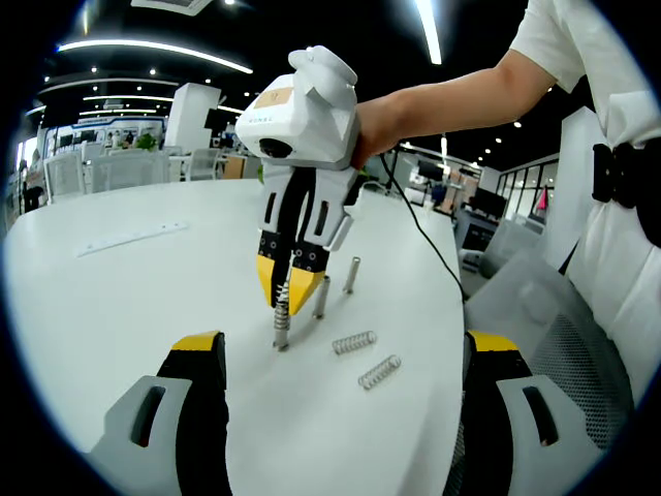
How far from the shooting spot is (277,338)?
0.645 ft

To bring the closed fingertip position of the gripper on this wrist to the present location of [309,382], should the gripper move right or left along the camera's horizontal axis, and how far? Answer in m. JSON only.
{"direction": "left", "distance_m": 0.032}

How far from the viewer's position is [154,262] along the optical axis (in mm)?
260

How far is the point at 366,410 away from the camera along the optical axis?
0.500 feet

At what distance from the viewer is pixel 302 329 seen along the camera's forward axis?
24.0 centimetres

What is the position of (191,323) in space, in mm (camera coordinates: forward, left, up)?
(192, 166, -91)

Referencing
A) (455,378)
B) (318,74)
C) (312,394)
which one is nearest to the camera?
(318,74)

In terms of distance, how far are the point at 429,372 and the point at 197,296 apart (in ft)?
0.98

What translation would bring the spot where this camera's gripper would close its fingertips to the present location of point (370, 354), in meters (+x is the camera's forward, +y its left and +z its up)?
(0.107, -0.031, -0.068)

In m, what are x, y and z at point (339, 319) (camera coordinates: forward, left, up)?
(0.271, 0.001, -0.100)

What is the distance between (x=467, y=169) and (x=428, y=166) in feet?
8.63

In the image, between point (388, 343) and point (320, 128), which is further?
point (388, 343)

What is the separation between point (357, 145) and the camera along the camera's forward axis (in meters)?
0.17

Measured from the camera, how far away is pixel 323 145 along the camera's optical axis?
12.1 cm

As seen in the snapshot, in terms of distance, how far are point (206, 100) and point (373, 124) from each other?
21.489 feet

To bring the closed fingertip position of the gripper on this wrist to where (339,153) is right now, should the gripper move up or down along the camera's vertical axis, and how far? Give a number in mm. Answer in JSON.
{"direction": "up", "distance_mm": 115}

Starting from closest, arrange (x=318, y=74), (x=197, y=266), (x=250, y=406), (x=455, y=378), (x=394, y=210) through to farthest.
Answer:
(x=318, y=74)
(x=250, y=406)
(x=455, y=378)
(x=197, y=266)
(x=394, y=210)

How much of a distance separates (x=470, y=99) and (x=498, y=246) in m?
1.63

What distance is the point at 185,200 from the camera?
588 mm

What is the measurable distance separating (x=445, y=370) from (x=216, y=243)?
434 mm

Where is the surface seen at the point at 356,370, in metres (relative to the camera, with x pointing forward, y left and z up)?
(0.198, -0.018, -0.132)

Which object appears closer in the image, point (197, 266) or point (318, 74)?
point (318, 74)

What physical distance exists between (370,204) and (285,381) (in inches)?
44.56

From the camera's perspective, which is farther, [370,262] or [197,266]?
[370,262]

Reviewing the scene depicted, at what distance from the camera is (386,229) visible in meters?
0.76

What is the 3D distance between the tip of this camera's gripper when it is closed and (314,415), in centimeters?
9.3

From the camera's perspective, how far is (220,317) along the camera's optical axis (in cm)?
21.8
